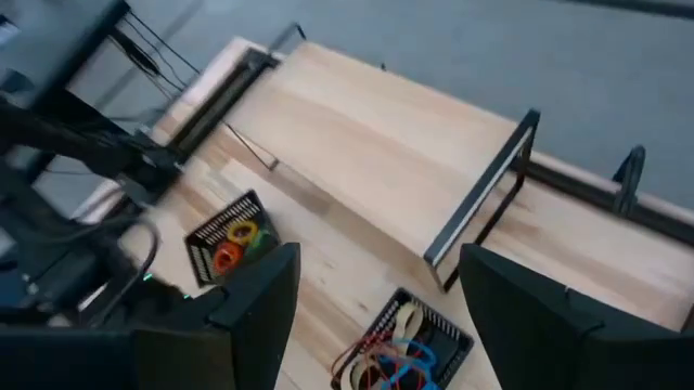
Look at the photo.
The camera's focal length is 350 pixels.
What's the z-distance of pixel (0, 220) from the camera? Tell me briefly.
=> The estimated depth of pixel (0, 220) from the camera is 34.9 centimetres.
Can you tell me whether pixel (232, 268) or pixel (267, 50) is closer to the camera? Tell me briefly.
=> Of pixel (232, 268) and pixel (267, 50), the lower depth value goes to pixel (232, 268).
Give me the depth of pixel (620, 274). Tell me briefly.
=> Looking through the camera, pixel (620, 274) is about 44.1 centimetres away.
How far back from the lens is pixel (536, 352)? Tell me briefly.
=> The estimated depth of pixel (536, 352) from the camera is 6.9 centimetres.
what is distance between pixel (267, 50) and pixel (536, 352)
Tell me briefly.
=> The distance of pixel (267, 50) from pixel (536, 352) is about 89.6 centimetres.
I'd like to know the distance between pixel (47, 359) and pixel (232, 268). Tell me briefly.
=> Going straight from pixel (47, 359) to pixel (232, 268) covers 58.7 centimetres.
